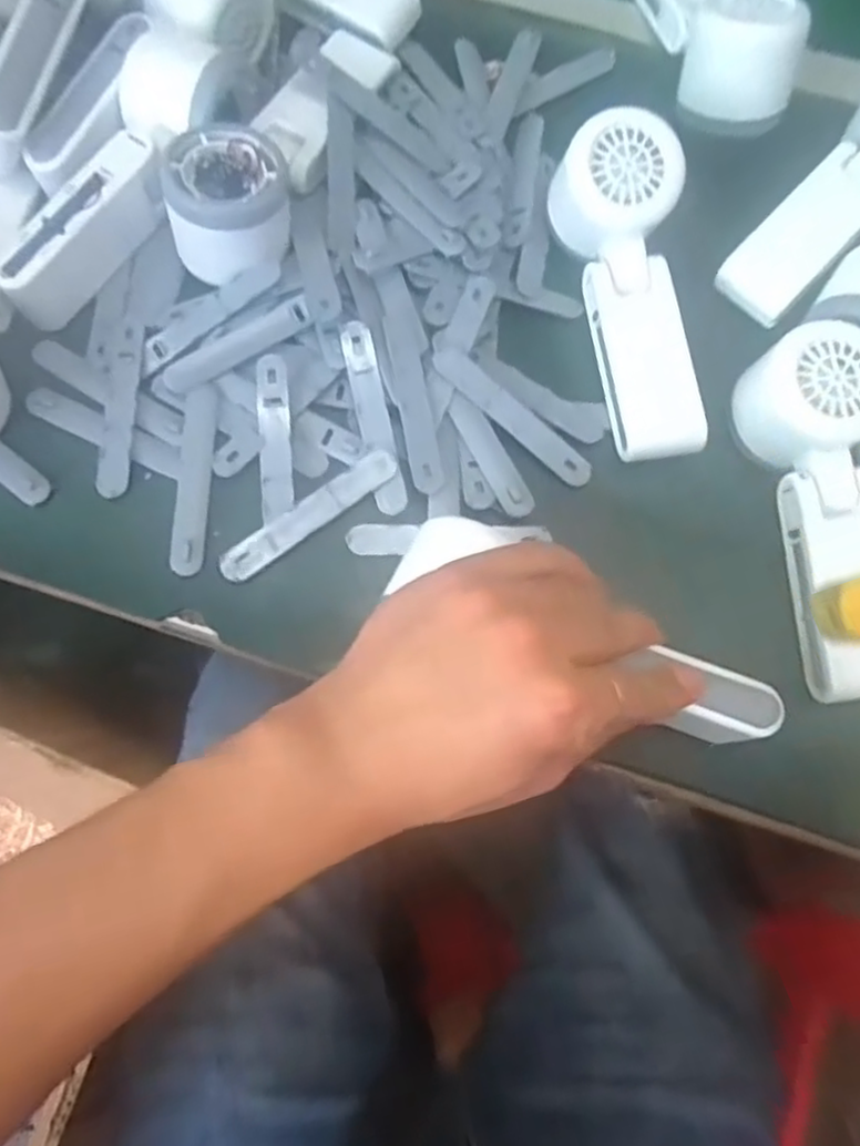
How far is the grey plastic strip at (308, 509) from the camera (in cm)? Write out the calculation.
Edge pixels: (223, 576), (392, 457)
Physical size ≈ 9.7 cm
Apparent size = √((392 − 223)² + (576 − 457)²) = 207 px
Focal length ≈ 780 px
Distance = focal length × physical size / apparent size = 780 × 9.7 / 207 = 36.6 cm
